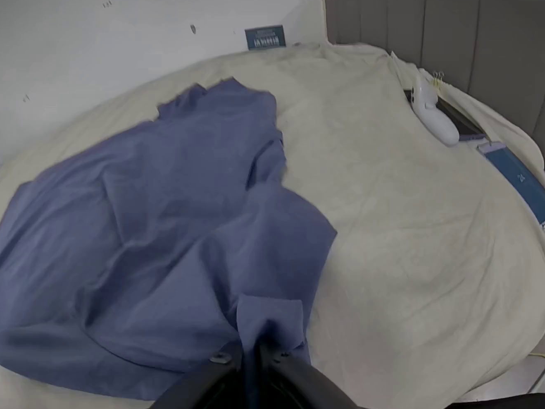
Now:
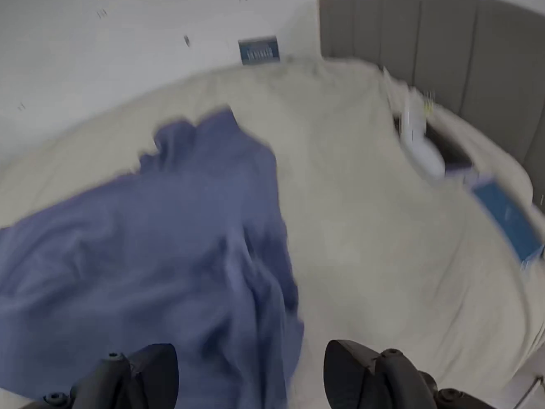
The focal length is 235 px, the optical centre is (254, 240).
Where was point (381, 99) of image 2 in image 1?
[391, 75]
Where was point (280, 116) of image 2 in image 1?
[292, 89]
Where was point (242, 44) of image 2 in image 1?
[248, 31]
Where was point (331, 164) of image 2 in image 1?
[347, 127]
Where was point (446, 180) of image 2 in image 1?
[460, 144]
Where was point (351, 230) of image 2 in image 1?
[373, 182]
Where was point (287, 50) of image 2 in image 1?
[293, 38]
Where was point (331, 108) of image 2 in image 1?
[342, 82]
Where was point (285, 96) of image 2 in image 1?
[295, 74]
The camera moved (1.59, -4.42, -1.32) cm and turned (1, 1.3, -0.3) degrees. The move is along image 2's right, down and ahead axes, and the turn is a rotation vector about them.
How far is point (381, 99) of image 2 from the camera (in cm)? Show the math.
Same point in image 1: (391, 75)
Lens distortion: too large to triangulate
Estimated depth ≈ 39.8 cm
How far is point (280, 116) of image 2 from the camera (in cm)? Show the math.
Same point in image 1: (292, 89)
Lens distortion: too large to triangulate
Estimated depth ≈ 40.4 cm
